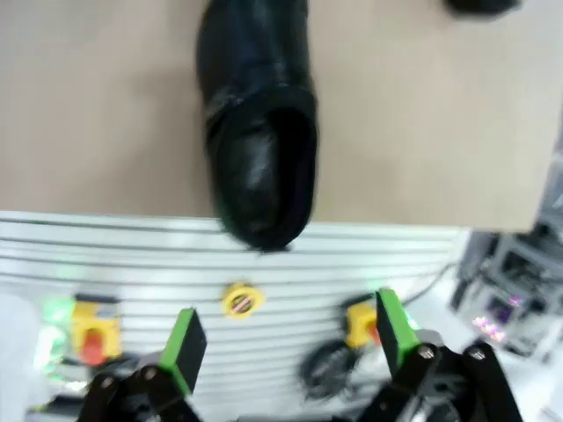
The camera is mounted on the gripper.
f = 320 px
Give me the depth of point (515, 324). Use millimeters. 1847 millimeters
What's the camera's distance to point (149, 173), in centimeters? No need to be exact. 27 centimeters
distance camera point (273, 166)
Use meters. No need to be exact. 0.24 meters
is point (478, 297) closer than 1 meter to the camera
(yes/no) no
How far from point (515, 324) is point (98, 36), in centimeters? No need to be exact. 269 centimeters
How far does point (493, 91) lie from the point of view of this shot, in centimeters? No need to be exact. 39 centimeters
